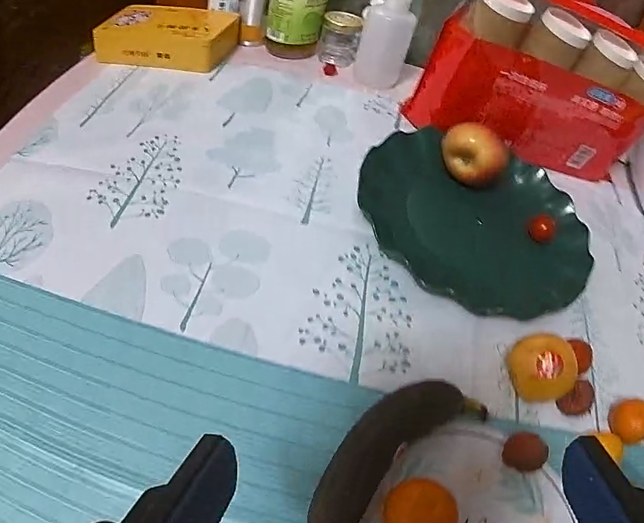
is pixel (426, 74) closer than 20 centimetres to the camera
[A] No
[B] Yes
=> A
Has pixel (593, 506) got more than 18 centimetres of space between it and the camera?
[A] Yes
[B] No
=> B
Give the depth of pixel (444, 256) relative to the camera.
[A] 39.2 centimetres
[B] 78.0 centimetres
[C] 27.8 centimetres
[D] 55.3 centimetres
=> A
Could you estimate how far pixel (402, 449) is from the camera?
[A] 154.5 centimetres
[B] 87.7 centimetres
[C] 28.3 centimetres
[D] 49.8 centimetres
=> C
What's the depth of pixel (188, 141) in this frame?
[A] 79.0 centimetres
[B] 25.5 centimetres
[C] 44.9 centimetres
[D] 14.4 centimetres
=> C
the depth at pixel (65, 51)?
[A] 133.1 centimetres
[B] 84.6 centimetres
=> A
